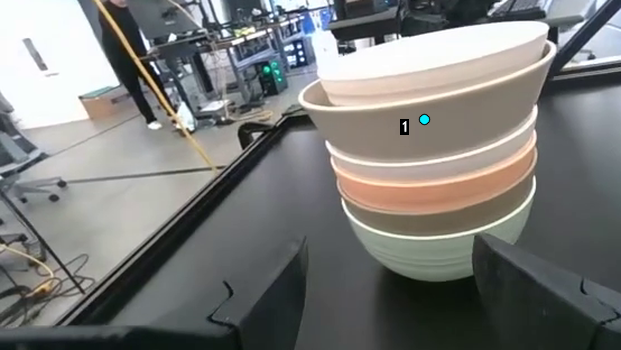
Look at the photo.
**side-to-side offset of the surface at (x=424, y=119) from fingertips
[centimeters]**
right by 2.4 cm

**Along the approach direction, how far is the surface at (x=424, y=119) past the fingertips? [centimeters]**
9.5 cm

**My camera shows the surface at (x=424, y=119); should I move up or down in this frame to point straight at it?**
up

